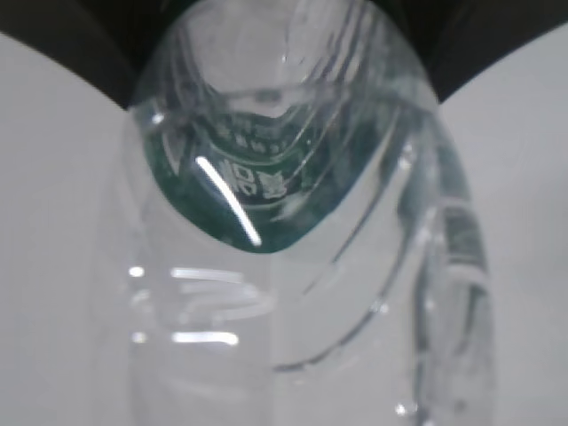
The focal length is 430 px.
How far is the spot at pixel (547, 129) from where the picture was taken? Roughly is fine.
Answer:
About 31 cm.
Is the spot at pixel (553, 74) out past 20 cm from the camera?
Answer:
Yes.
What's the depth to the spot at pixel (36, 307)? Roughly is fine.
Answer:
About 30 cm.
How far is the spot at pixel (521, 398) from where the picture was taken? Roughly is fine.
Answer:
About 31 cm.
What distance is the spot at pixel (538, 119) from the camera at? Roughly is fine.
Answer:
About 31 cm.
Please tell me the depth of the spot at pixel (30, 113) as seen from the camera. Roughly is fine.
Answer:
About 29 cm.
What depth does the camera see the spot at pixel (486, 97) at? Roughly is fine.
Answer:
About 32 cm.
